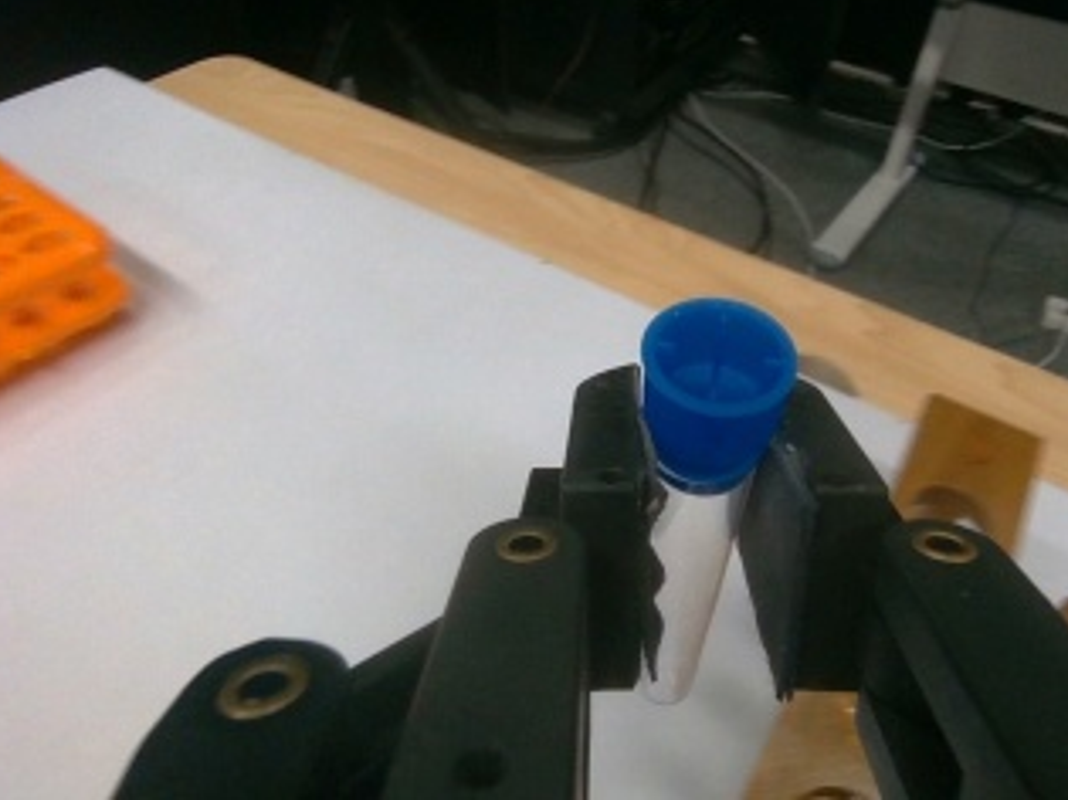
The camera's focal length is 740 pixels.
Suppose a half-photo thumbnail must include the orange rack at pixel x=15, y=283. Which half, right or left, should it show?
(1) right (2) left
(2) left
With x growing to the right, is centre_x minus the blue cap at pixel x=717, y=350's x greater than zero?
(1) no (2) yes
(1) no
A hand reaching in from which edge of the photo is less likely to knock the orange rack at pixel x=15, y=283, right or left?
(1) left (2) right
(2) right
